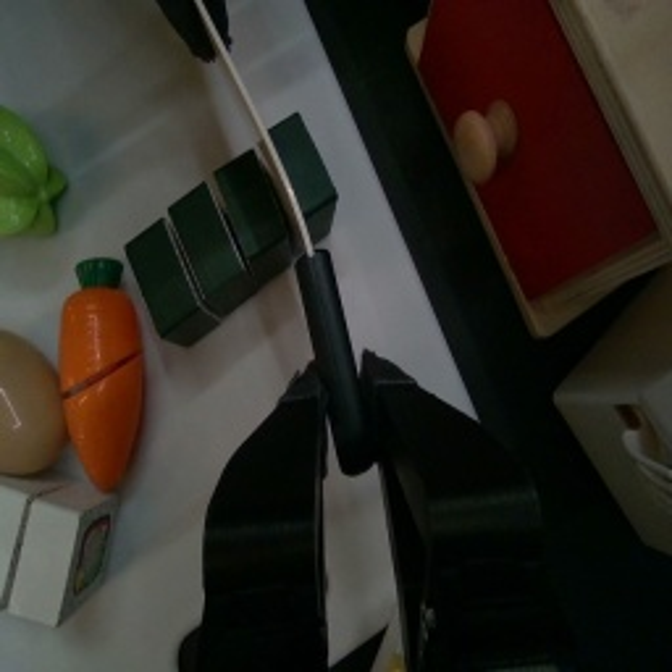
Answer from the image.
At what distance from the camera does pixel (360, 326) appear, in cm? 22.3 cm
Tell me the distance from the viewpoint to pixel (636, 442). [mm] 150 mm
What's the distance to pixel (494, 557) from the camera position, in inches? 2.9 in
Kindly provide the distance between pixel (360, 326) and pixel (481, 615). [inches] 6.3 in
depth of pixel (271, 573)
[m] 0.071 m
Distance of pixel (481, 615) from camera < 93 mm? Yes
